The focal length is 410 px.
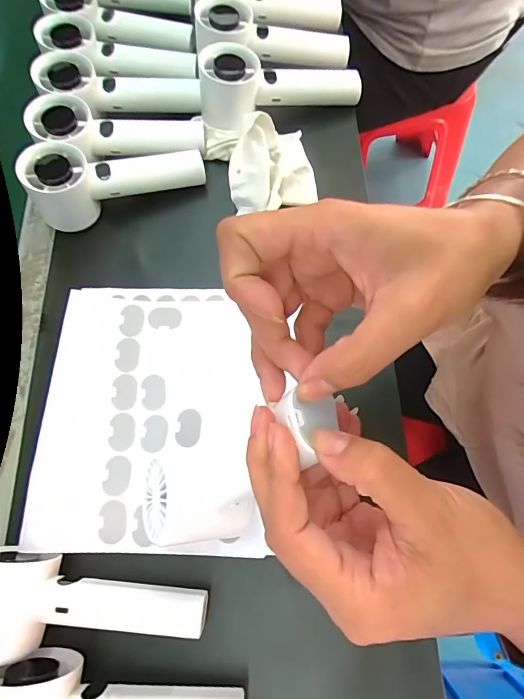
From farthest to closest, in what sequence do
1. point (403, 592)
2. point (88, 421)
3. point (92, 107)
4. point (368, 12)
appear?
point (368, 12), point (92, 107), point (88, 421), point (403, 592)

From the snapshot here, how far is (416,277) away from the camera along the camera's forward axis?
14.7cm

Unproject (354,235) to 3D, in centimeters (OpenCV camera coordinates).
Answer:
(3.4, -4.1, 14.8)

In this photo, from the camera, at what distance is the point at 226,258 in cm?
15.5

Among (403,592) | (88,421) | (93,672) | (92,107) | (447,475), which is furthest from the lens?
(447,475)

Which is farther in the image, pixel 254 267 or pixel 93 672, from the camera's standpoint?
pixel 93 672

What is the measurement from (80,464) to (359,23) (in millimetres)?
812

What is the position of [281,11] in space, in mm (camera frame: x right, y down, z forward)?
(22, -373, 448)

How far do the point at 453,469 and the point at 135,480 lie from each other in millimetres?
394

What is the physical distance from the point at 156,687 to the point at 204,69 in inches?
19.28

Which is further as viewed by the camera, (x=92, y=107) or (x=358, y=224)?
(x=92, y=107)

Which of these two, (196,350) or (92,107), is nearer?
(196,350)

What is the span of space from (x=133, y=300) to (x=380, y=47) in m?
0.649

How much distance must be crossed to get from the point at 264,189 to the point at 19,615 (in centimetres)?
36.3

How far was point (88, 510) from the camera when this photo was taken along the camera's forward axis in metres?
0.296

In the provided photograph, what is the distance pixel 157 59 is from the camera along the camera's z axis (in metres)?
0.437

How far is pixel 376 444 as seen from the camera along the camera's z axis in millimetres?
154

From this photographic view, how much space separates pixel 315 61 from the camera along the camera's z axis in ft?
1.420

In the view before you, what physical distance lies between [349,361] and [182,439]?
0.200 m

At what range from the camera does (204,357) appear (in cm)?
33.3

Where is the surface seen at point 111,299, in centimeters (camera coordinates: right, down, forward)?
(-13.0, -4.3, 35.1)

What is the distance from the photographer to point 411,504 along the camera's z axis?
0.145 meters

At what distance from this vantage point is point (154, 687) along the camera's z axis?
0.254 metres
